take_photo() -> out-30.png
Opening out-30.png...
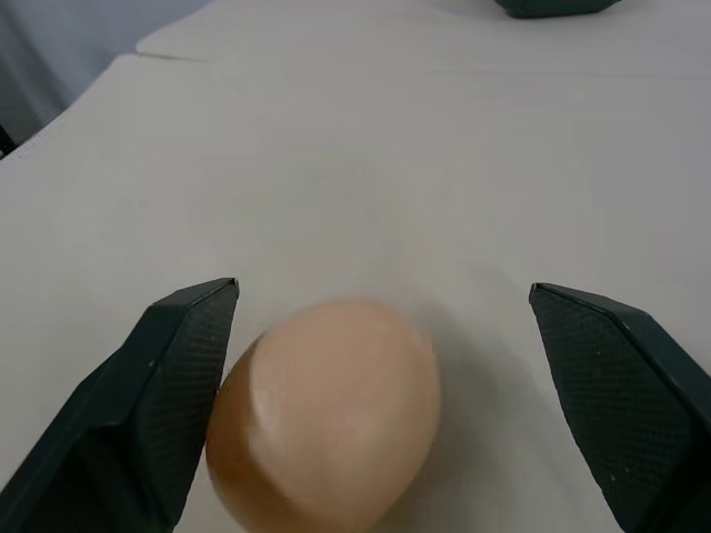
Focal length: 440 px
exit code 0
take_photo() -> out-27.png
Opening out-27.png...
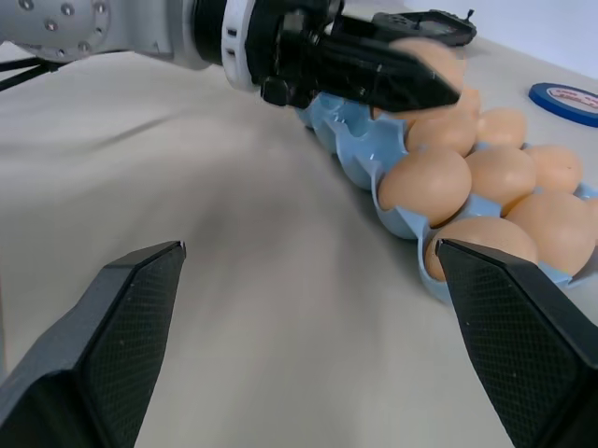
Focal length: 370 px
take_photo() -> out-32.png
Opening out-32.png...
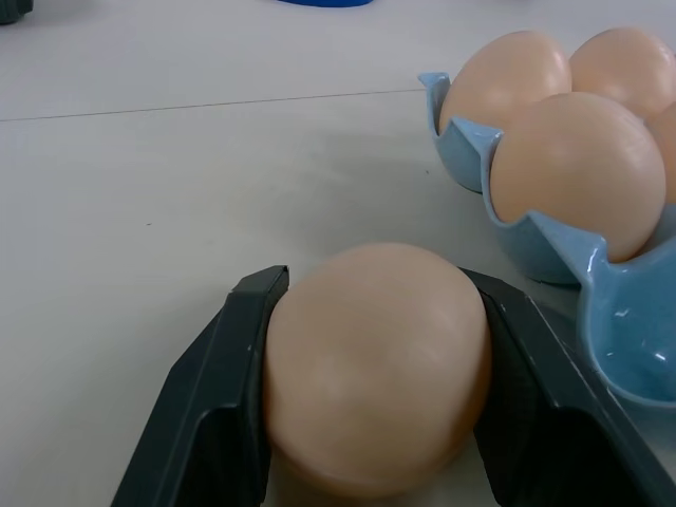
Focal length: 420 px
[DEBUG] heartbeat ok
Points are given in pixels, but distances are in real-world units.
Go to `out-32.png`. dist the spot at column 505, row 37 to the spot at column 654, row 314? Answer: 3.6in
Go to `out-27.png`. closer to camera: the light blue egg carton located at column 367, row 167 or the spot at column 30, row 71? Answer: The light blue egg carton located at column 367, row 167
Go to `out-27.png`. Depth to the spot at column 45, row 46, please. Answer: 7.2in
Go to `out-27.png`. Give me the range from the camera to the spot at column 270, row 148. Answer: 11.0in
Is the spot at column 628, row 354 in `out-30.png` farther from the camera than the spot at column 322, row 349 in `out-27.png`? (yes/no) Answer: No
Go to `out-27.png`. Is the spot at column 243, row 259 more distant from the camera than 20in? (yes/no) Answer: No
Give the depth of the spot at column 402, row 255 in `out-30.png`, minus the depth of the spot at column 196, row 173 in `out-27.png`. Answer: -3.9in
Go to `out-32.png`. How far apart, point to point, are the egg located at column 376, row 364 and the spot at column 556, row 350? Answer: 1.1in
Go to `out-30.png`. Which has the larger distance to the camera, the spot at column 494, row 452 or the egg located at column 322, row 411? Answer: The spot at column 494, row 452
